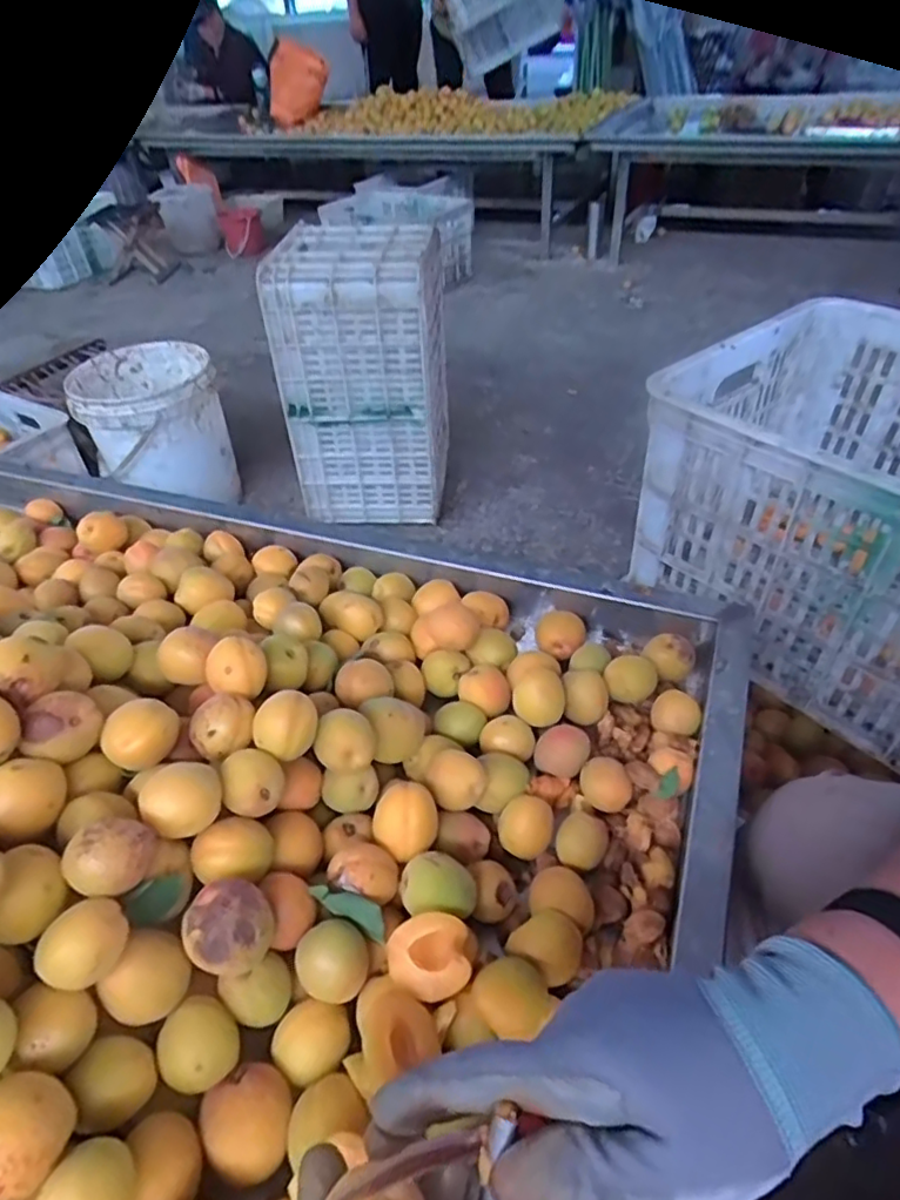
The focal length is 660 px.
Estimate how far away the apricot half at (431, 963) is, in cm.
36.8
